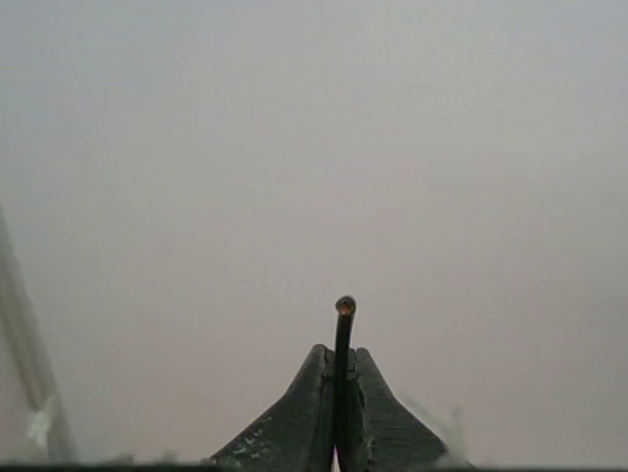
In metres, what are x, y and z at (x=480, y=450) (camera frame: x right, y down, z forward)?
(0.172, 0.222, 0.611)

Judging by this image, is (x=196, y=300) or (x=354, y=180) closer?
(x=354, y=180)

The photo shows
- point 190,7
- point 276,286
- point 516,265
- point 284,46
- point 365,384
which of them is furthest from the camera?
point 276,286

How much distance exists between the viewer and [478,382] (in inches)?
23.01

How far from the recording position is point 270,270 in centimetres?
66.8

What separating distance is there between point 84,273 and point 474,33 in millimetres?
594

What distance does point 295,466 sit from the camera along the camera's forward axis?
7.5 centimetres

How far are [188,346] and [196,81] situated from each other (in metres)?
0.331

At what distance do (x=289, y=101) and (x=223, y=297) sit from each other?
251 mm

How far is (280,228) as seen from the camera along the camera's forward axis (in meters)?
0.643

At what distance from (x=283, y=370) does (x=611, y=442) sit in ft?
1.170

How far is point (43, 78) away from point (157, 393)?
0.427 meters

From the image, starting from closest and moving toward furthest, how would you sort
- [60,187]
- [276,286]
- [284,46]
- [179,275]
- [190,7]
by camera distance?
1. [284,46]
2. [190,7]
3. [276,286]
4. [179,275]
5. [60,187]

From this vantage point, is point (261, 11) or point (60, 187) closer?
point (261, 11)

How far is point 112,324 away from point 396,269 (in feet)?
1.460

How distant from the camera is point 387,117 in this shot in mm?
544

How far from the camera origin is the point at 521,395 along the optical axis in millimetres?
566

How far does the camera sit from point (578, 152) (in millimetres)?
474

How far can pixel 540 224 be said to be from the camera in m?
0.504

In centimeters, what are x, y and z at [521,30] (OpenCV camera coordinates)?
(15.8, -15.5, 46.8)

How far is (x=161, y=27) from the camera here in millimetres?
635

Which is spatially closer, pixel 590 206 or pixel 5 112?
pixel 590 206

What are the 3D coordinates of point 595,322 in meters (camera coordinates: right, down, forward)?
(0.241, 0.074, 0.508)
